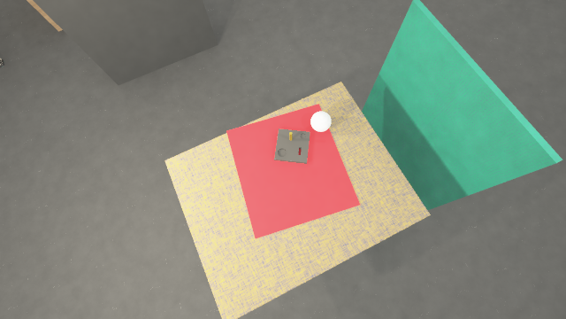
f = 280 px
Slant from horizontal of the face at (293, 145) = 0°
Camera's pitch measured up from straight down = 20°
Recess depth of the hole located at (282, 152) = 0.006 meters
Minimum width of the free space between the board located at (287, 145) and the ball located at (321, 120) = 0.016 meters
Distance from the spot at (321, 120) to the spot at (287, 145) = 0.149 meters
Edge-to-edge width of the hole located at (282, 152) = 0.032 meters
